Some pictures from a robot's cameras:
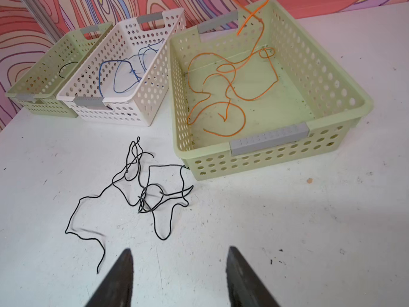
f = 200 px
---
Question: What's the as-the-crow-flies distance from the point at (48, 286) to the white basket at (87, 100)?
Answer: It comes to 28.3 cm.

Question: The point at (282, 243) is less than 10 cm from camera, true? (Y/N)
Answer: N.

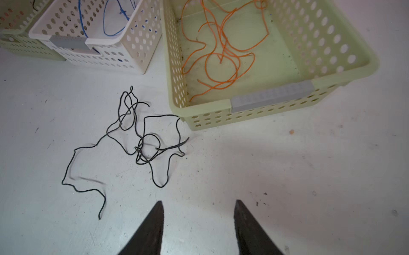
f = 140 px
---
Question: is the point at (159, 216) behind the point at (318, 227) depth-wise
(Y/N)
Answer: N.

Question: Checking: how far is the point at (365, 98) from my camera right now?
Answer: Somewhere near 20.4 cm.

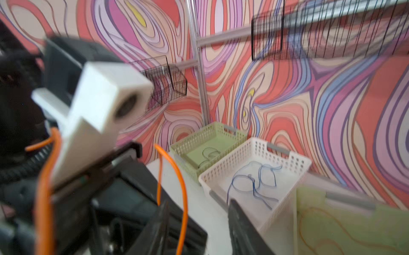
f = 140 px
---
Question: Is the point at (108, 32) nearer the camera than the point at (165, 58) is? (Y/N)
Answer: Y.

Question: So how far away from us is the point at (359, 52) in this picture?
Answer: Maybe 34.8 cm.

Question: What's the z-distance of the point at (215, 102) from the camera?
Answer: That's 82.8 cm.

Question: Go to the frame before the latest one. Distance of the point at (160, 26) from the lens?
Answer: I'd estimate 30.7 cm.

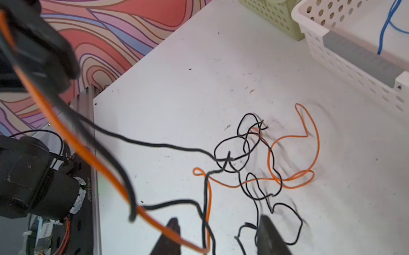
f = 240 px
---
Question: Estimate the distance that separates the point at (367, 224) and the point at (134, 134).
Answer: Roughly 36.1 cm in a straight line.

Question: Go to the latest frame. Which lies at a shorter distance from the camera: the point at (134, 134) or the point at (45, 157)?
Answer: The point at (45, 157), it seems.

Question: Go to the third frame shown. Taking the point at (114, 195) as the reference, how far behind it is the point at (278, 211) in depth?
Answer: The point at (278, 211) is 26.8 cm farther back.

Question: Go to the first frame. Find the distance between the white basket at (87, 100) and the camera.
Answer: Looks like 34.5 cm.

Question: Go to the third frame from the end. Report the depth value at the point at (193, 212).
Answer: The camera is 19.3 cm from the point at (193, 212).

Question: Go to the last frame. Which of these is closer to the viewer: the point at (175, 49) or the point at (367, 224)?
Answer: The point at (367, 224) is closer to the camera.

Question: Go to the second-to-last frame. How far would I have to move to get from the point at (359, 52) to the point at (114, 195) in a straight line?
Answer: Just about 55.8 cm.

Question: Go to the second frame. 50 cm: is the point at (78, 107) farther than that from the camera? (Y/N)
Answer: N.

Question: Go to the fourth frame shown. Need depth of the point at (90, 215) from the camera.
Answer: About 39.4 cm.

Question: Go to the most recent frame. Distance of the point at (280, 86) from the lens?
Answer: Close to 33.4 cm.

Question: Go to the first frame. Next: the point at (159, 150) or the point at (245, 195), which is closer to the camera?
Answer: The point at (245, 195).

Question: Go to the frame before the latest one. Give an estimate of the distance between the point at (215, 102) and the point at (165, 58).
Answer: That's roughly 34.0 cm.

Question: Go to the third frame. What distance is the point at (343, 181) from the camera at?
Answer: That's 45.8 cm.

